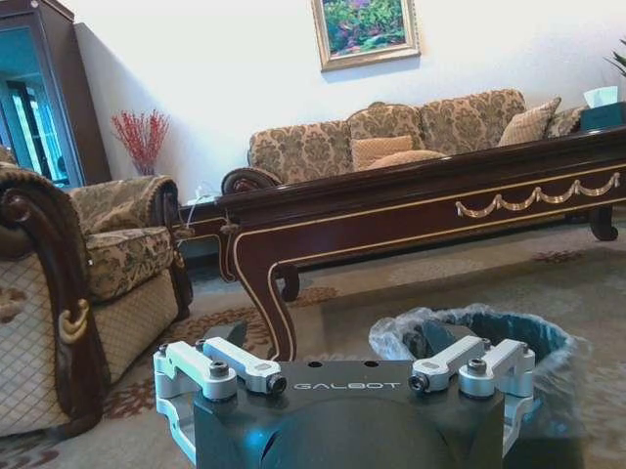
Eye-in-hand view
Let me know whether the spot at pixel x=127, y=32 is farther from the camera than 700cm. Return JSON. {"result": false}
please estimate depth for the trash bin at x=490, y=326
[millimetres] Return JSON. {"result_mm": 599}
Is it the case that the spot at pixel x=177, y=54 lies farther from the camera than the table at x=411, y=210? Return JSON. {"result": true}
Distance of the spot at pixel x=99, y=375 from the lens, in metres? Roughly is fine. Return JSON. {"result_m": 1.02}
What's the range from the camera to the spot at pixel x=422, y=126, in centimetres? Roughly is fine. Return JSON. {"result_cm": 285}
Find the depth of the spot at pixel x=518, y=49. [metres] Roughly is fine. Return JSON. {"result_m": 3.06}
